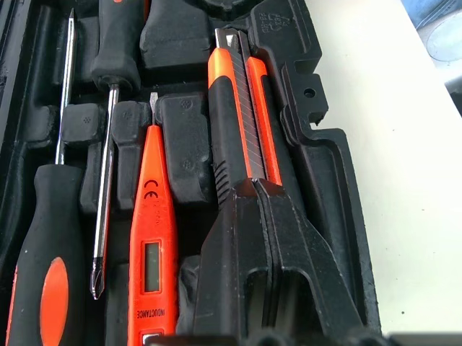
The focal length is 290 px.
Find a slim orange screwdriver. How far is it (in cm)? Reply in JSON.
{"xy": [151, 238], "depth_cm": 10.4}
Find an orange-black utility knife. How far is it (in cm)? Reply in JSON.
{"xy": [239, 108], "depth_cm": 11.8}
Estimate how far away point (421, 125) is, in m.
0.142
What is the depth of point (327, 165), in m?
0.108
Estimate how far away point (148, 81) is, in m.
0.145
